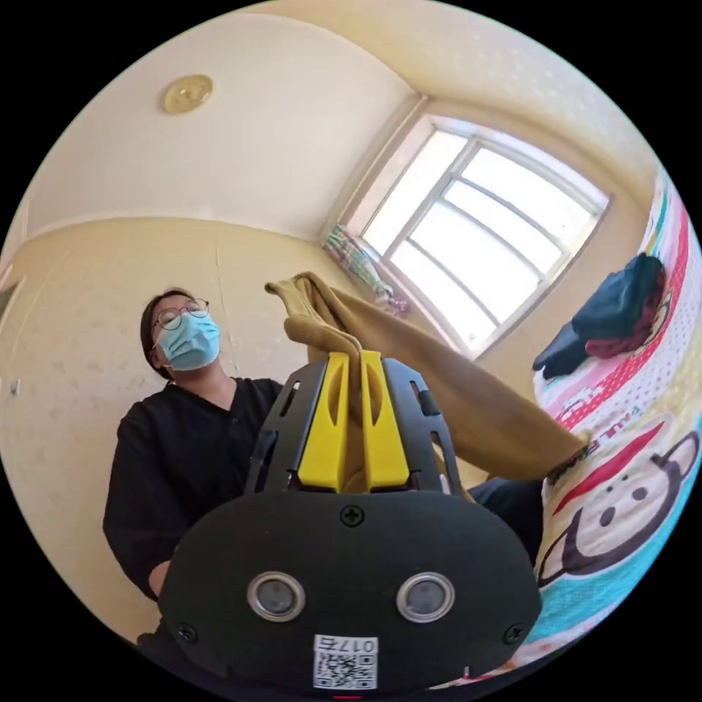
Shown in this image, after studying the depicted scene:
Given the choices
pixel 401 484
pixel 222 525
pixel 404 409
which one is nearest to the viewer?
pixel 222 525

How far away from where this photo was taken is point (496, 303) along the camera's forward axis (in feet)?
4.936

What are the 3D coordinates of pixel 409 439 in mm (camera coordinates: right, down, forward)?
(21, 29, 71)

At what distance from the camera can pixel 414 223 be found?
200.8cm

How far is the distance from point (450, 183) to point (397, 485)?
2.684m

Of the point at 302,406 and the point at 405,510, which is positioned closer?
the point at 405,510

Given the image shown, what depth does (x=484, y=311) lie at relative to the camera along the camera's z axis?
1.584 m

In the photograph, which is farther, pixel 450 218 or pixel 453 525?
pixel 450 218

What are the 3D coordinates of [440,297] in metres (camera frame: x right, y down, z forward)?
(0.875, -0.609, 1.906)

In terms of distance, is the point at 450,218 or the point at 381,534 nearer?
the point at 381,534

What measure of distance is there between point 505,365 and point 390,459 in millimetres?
1682

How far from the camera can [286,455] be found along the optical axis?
0.065m

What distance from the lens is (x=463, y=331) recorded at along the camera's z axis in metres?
1.745

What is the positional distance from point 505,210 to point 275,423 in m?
2.313

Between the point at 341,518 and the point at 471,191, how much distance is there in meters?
2.547

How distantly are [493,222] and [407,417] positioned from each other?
223.3 centimetres

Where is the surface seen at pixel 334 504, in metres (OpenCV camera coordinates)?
(-0.005, 0.039, 0.047)

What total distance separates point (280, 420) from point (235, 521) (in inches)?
1.65

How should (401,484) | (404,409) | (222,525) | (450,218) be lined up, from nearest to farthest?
(222,525) < (401,484) < (404,409) < (450,218)

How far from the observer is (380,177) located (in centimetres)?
201.3

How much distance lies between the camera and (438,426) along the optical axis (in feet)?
0.247

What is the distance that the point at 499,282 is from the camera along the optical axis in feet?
4.786

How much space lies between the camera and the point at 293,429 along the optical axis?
0.074 metres
